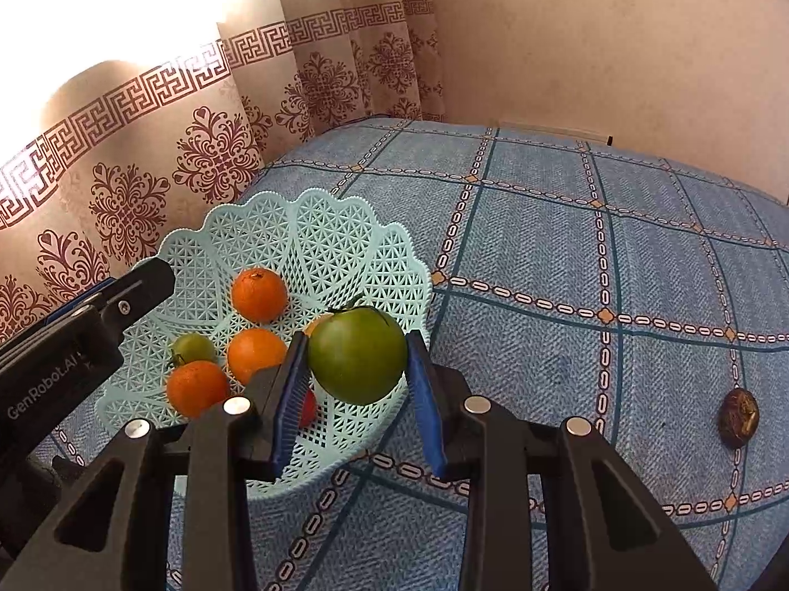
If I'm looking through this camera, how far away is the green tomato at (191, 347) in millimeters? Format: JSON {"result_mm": 200}
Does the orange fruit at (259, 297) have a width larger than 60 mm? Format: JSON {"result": false}
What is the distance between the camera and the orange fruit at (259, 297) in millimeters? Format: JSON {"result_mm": 219}
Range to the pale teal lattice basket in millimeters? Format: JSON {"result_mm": 251}
